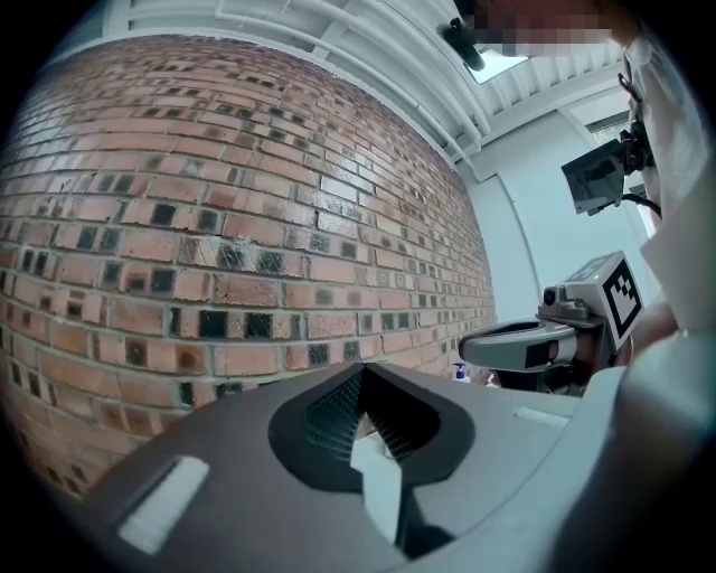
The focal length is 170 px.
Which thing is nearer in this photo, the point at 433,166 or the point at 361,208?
the point at 361,208

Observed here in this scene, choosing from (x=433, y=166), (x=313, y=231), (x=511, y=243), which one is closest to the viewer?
(x=313, y=231)

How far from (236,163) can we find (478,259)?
4.656 ft

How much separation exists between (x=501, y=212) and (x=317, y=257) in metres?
1.685

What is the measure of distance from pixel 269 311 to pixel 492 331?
0.333 meters

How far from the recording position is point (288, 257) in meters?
0.325

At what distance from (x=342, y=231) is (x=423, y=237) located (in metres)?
0.386

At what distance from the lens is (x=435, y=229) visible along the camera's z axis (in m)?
0.745

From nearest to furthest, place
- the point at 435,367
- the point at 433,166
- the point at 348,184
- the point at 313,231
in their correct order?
1. the point at 313,231
2. the point at 348,184
3. the point at 435,367
4. the point at 433,166

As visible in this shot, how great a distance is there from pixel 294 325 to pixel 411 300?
364 mm

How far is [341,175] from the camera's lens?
1.495 ft

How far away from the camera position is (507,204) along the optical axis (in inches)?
44.87

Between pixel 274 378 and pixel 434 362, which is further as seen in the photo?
pixel 434 362

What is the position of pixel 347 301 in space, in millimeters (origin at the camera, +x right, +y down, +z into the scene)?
(-30, 43, 389)

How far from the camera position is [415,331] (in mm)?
516

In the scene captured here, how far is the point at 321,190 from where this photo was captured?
1.320 feet

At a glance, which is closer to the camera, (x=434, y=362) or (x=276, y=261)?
(x=276, y=261)

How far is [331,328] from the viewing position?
0.353 m

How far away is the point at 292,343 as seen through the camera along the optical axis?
301mm

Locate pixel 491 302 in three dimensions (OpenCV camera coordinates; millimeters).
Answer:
(1049, 158, 1146)

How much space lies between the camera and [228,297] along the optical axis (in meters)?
0.248

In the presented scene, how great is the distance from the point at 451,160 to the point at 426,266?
166.0 centimetres

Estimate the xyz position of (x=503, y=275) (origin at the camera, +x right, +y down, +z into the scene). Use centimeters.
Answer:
(119.6, -5.9, 115.7)
